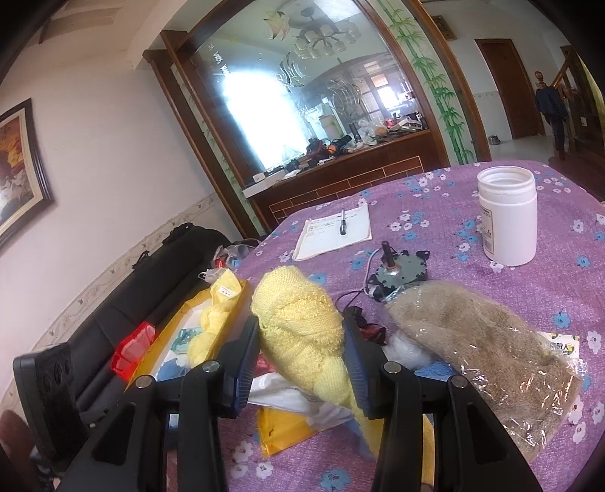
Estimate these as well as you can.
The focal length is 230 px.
Input: Looking at this photo, what's the depth of the pen located at (344, 228)?
Output: Roughly 508 millimeters from the viewpoint.
Input: From where the camera sits, does the small motor located at (393, 273) lie nearer than the bagged brown fleece located at (483, 352)?
Output: nope
Input: What is the distance between the camera and the yellow knit cloth located at (302, 325)?
Output: About 111 millimeters.
Input: the depth at the point at (153, 94)?
Output: Around 1284 millimeters.
Input: checking depth order, the point at (304, 269) or the point at (328, 134) nearer the camera?
Output: Closer: the point at (304, 269)
Input: Please identify which of the point at (478, 368) and the point at (151, 202) is nearest the camera.
Output: The nearer one is the point at (478, 368).
Input: i need the depth for the point at (158, 162)
Output: It's about 1423 millimeters away.
